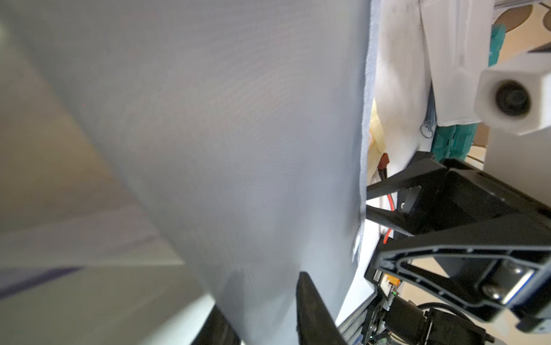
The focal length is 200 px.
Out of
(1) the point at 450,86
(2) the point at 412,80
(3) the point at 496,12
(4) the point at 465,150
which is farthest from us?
(3) the point at 496,12

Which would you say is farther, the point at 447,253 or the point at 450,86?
the point at 450,86

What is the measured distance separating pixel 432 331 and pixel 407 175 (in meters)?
0.348

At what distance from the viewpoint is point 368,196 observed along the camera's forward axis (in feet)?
0.596

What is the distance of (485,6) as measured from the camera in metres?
0.194

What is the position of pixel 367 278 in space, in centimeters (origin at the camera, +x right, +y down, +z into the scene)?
(12.9, 14.0, 28.7)

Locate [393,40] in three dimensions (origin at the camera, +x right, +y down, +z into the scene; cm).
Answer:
(10.3, -10.8, 17.6)

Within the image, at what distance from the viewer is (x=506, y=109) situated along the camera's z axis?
130 mm

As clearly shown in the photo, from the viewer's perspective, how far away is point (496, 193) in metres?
0.137

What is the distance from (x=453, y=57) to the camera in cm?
24.1

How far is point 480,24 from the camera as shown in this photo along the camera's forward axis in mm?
206

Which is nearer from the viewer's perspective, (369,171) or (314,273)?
(314,273)

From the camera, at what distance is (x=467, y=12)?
0.197 m

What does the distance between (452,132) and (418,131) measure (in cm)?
14.1

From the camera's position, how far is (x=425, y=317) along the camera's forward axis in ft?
1.216

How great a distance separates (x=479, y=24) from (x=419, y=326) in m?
0.428

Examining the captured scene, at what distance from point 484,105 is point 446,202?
7.2cm
